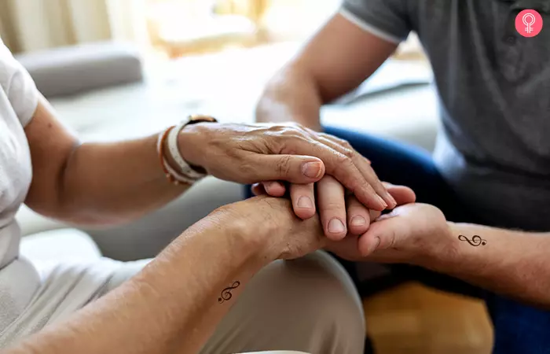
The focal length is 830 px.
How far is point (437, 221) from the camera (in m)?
0.680
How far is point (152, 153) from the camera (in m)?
0.756
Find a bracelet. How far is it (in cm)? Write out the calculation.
Pixel: (165, 164)
Endpoints: (159, 134), (178, 184)
Size in pixels = √((178 − 159)² + (184 − 134)²) = 53 px
Physical size ≈ 4.9 cm
Depth = focal length × physical size ÷ size in pixels = 830 × 4.9 ÷ 53 = 76.7 cm
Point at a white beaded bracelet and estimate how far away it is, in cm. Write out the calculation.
Pixel: (178, 154)
Endpoints: (173, 129), (191, 178)
Size in pixels = √((191 − 173)² + (178 − 129)²) = 52 px
Physical size ≈ 4.7 cm
Depth = focal length × physical size ÷ size in pixels = 830 × 4.7 ÷ 52 = 75.0 cm
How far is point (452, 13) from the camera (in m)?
0.795
